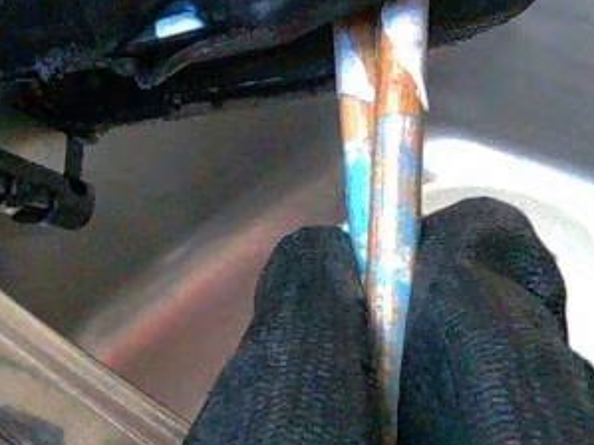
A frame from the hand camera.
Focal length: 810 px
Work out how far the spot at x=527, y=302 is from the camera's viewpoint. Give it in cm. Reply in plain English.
The depth of the spot at x=527, y=302 is 7.7 centimeters.
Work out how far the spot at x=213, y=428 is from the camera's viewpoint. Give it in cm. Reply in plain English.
The depth of the spot at x=213, y=428 is 6.6 centimeters.
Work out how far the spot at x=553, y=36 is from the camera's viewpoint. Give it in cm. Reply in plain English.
The depth of the spot at x=553, y=36 is 47.8 centimeters.
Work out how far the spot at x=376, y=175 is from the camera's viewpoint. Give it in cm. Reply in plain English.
The depth of the spot at x=376, y=175 is 9.4 centimeters.
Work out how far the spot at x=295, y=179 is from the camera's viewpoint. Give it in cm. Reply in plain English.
The depth of the spot at x=295, y=179 is 51.9 centimeters.
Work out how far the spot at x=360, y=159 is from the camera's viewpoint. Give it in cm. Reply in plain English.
The depth of the spot at x=360, y=159 is 9.7 centimeters.
